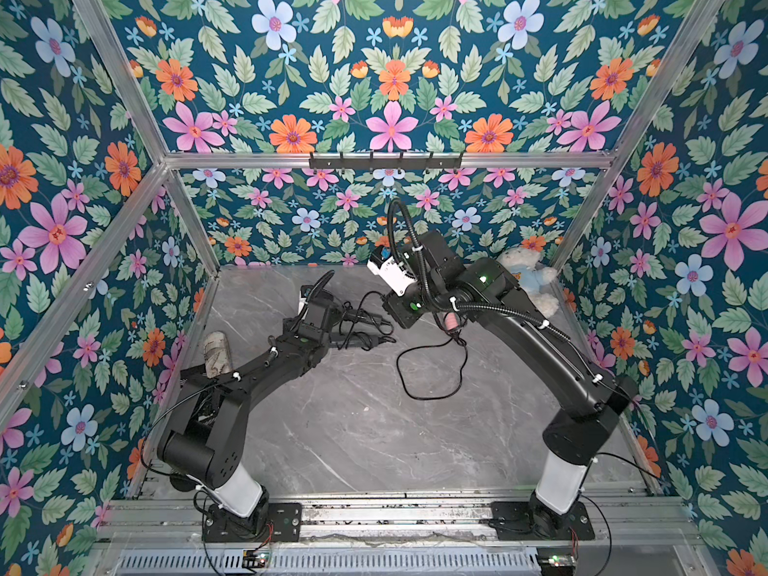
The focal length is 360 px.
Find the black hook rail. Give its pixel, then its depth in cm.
(342, 163), 93.4 cm
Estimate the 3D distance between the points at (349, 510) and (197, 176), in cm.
94.2
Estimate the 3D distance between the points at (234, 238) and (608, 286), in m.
1.141
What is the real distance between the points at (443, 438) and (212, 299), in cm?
81.0
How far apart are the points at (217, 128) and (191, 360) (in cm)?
63.2
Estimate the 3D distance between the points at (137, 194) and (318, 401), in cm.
66.5
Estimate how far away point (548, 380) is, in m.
0.473
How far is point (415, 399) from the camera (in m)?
0.922
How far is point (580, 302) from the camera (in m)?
1.139
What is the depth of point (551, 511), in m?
0.639
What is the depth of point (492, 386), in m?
0.955
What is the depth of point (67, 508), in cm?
67.7
